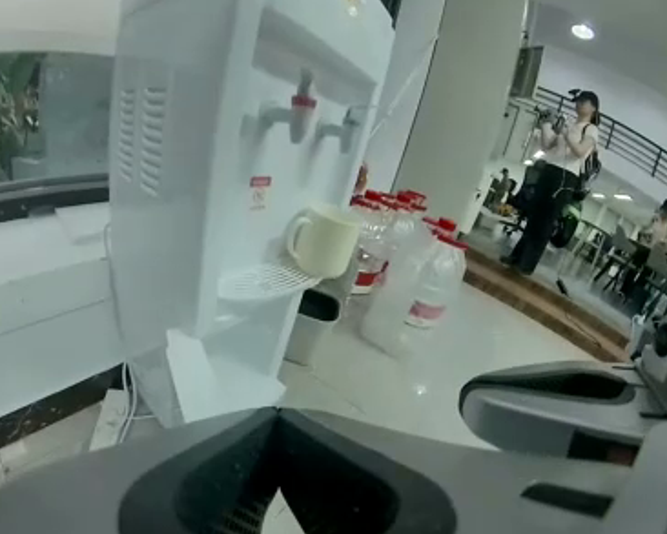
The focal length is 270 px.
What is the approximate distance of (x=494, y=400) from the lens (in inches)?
4.28

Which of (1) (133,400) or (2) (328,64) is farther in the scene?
(1) (133,400)

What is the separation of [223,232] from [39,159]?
72.6 cm

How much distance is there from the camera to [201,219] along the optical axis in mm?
232

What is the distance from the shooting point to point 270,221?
1.179ft

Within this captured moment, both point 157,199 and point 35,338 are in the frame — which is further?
point 35,338

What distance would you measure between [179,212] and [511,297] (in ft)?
7.26

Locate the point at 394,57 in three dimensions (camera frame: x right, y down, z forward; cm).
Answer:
(38.3, -116.0, 135.6)

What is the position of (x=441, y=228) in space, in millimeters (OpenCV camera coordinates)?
(370, -129, 935)

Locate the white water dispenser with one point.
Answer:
[241,135]

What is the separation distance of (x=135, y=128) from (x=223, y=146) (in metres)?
0.17

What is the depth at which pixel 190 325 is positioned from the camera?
0.29 meters

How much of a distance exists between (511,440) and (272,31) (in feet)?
1.08

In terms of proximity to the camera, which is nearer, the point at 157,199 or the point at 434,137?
the point at 157,199

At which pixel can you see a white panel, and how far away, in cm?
(197, 374), 27.0 cm

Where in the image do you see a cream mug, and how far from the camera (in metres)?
(323, 241), 0.382 metres

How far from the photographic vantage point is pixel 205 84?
19.1 centimetres

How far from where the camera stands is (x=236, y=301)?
1.021 feet

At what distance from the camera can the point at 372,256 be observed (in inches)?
43.42

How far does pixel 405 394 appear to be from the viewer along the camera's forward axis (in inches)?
34.46
